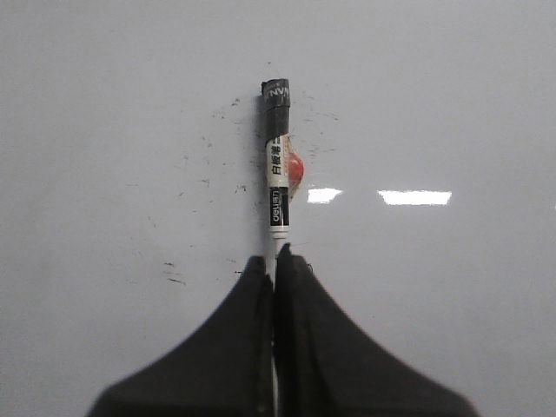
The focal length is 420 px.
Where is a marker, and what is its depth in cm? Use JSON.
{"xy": [274, 89], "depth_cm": 30.7}
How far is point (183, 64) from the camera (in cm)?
34.2
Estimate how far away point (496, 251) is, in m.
0.325
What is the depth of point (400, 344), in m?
0.321
